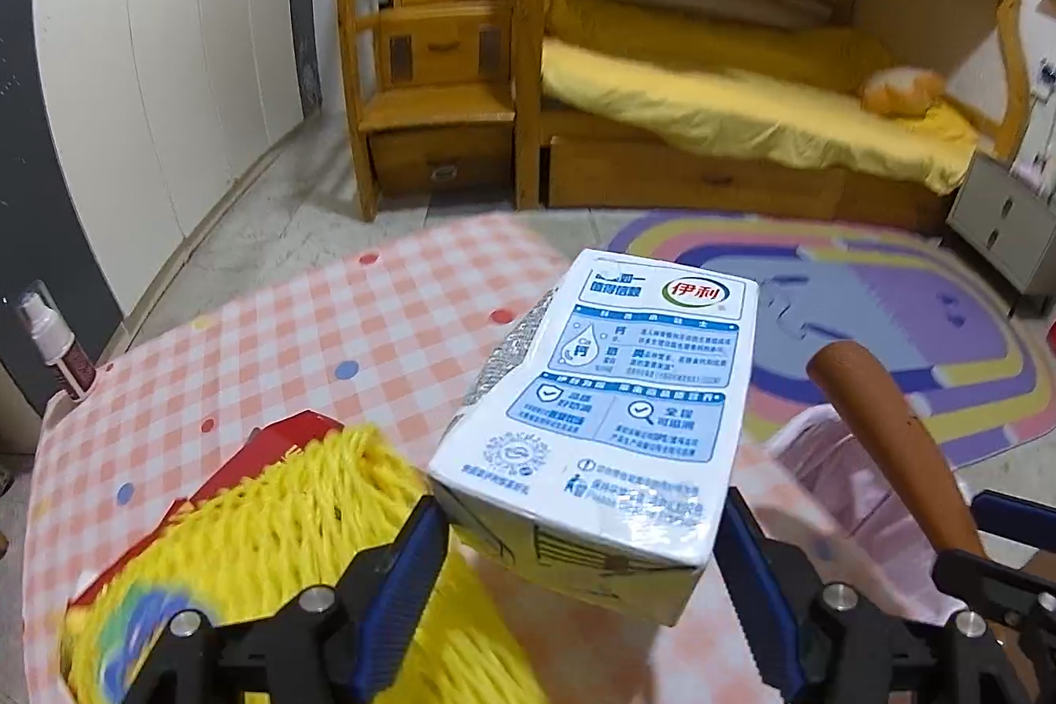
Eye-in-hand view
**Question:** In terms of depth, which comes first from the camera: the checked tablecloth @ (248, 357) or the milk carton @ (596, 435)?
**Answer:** That would be the milk carton.

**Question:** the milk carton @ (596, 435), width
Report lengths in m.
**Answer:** 0.064 m

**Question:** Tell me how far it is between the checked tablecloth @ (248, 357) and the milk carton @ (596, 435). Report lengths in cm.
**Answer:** Best guess: 26.2 cm.

